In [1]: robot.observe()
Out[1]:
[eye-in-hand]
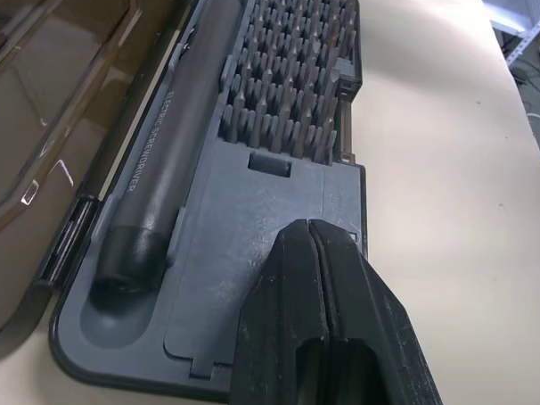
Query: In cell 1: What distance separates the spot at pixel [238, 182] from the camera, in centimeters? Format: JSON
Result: {"result_cm": 11.3}
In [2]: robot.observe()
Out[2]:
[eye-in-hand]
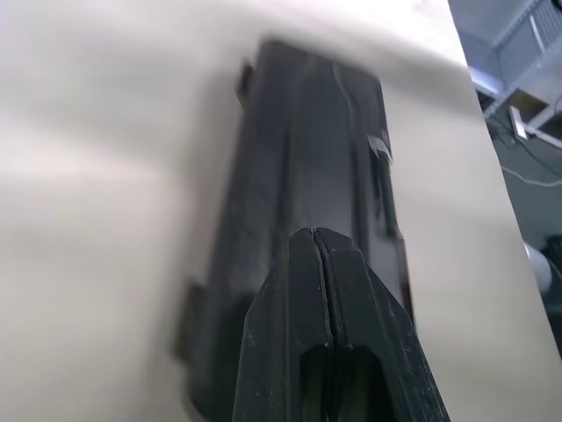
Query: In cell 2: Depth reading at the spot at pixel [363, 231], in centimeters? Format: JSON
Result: {"result_cm": 14.4}
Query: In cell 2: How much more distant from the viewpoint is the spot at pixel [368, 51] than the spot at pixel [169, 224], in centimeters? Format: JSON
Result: {"result_cm": 14.1}
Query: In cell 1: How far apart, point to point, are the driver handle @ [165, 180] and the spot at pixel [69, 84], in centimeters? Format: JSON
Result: {"result_cm": 4.8}
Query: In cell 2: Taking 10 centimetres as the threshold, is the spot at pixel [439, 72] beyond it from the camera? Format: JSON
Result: {"result": true}
